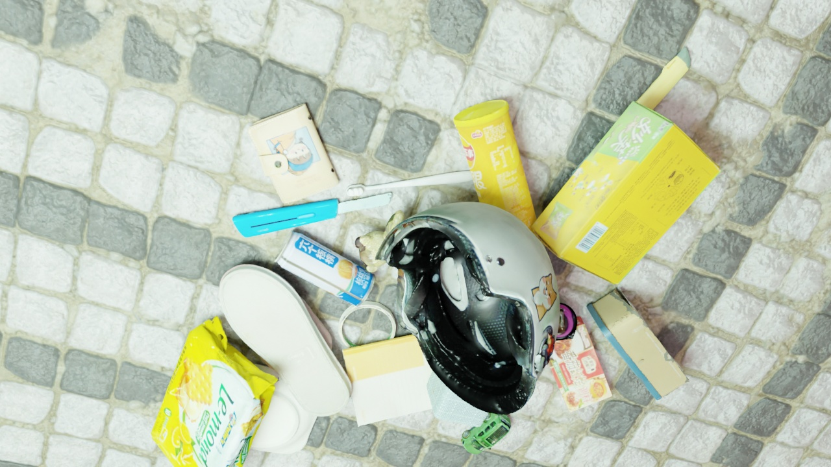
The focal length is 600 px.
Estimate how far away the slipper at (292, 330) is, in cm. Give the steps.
Edge pixels: (227, 270), (347, 403)
Actual span parallel to the image plane ~ 26.2 cm
Apparent span = sqrt((347 - 227)**2 + (403 - 270)**2) = 179 px
Depth = focal length * actual span / apparent span = 600 * 26.2 / 179 = 87.8 cm
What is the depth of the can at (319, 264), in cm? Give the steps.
Edge pixels: (284, 246), (369, 293)
Actual span parallel to the image plane ~ 13.5 cm
Apparent span = sqrt((369 - 284)**2 + (293 - 246)**2) = 97 px
Depth = focal length * actual span / apparent span = 600 * 13.5 / 97 = 83.5 cm
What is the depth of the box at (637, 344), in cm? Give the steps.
Edge pixels: (600, 297), (673, 391)
Actual span parallel to the image plane ~ 17.9 cm
Apparent span = sqrt((673 - 600)**2 + (391 - 297)**2) = 119 px
Depth = focal length * actual span / apparent span = 600 * 17.9 / 119 = 90.3 cm
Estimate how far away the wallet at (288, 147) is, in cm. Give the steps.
Edge pixels: (275, 114), (310, 196)
Actual span parallel to the image plane ~ 11.8 cm
Apparent span = sqrt((310 - 275)**2 + (196 - 114)**2) = 89 px
Depth = focal length * actual span / apparent span = 600 * 11.8 / 89 = 79.6 cm
